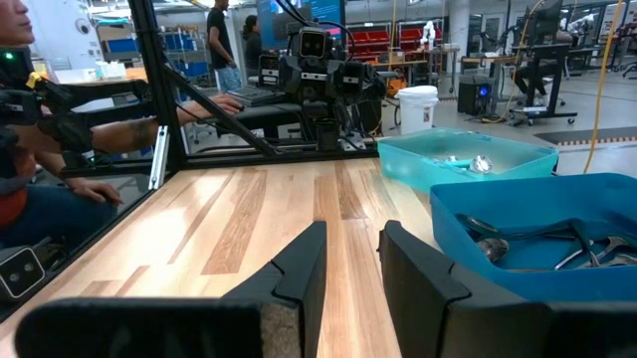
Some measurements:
Guess how far the surface at (563, 211) is from the lens. Give it in millimeters. Leave out the unit.

442

What's farther from the viewpoint: the surface at (186, 93) or the surface at (370, 295)?

surface at (186, 93)

Which is nearer to the camera, would you say: the surface at (51, 43) or the surface at (231, 226)?

surface at (231, 226)

How much distance separates the camera from the surface at (108, 238) (millimeters)? Leave out the unit.

431

Compute the depth of the surface at (475, 29) in camera coordinates. Give it in millimeters. Leave out the unit.

4438

I'd like to know the distance between the surface at (186, 93) and the surface at (475, 29). Give it in millimeters. Leave out the unit.

4828

How far from the surface at (231, 226) is the surface at (563, 211) (millimeters)? Leave out the unit.

460

